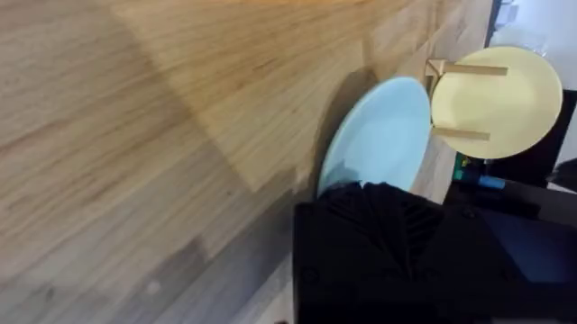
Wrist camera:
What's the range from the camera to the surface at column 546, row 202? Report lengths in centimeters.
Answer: Around 203.1 centimeters
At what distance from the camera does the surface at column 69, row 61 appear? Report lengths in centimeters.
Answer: Around 7.2 centimeters
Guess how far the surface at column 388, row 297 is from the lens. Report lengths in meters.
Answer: Around 0.105 meters
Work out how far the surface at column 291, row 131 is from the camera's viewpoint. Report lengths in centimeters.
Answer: Around 15.3 centimeters
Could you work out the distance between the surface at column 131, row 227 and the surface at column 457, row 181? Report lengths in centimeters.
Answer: Around 246.7 centimeters
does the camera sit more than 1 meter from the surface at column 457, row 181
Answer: Yes
